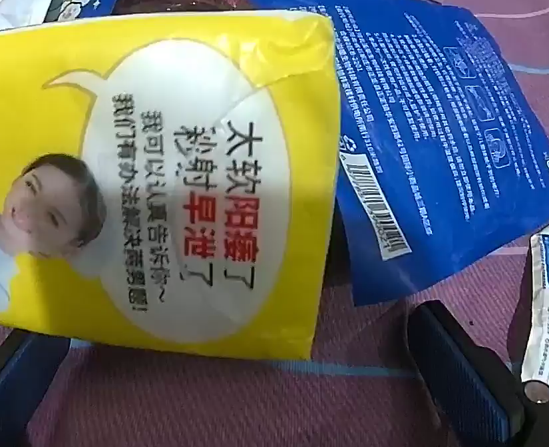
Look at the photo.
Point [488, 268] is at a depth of 11.3 cm.
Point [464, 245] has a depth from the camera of 10.7 cm.
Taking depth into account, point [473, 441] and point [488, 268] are 5.8 cm apart.
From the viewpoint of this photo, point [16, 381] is 7.1 cm away.
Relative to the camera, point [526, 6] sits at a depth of 17.4 cm.
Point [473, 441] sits 7.1 cm from the camera.
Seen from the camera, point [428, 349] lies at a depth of 9.4 cm.
